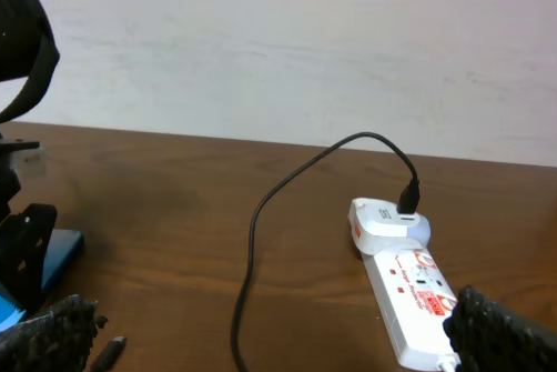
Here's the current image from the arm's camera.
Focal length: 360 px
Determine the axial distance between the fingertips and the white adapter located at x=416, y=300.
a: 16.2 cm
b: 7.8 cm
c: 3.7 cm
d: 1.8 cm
a
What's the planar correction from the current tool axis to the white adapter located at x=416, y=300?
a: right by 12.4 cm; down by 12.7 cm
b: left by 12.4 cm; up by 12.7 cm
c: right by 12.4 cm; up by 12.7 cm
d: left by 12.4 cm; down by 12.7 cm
a
